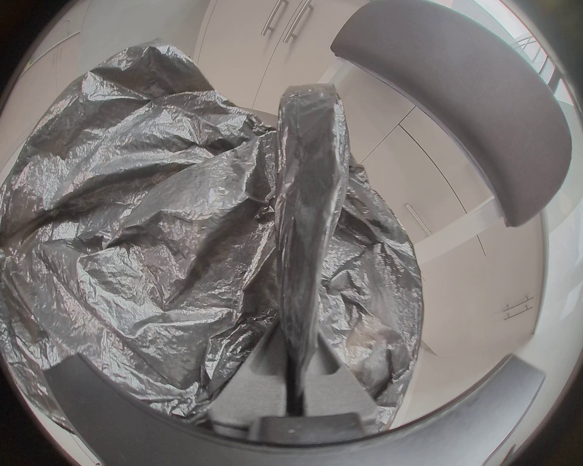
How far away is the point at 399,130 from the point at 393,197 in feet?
0.560

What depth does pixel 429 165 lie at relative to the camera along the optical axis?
0.894 ft

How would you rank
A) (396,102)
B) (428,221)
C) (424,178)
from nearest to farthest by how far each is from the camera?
(396,102), (424,178), (428,221)

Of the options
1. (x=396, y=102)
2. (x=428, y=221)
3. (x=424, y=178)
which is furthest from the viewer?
(x=428, y=221)

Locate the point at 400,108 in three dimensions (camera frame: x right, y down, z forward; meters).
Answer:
(0.232, -0.266, 0.238)

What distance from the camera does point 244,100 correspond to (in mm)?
403

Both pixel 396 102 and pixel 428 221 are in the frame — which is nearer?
pixel 396 102

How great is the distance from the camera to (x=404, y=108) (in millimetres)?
233

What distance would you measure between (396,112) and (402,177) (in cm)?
15.6

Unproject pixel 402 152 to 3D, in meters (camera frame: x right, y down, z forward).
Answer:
(0.256, -0.188, 0.293)

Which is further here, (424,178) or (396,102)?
(424,178)

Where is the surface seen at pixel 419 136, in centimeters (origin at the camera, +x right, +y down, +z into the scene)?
(27.9, -21.2, 25.0)

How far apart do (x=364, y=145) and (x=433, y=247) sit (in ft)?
1.169

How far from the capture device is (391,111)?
251 millimetres

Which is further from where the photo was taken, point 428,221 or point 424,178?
point 428,221

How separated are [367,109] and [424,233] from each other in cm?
36.4

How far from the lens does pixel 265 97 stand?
0.368 metres

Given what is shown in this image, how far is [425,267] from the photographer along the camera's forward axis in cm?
42.2

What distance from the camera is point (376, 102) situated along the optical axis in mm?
256

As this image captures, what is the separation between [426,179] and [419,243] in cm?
20.1

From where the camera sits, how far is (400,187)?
13.57 inches

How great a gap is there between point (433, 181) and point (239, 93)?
621 millimetres

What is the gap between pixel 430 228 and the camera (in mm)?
351
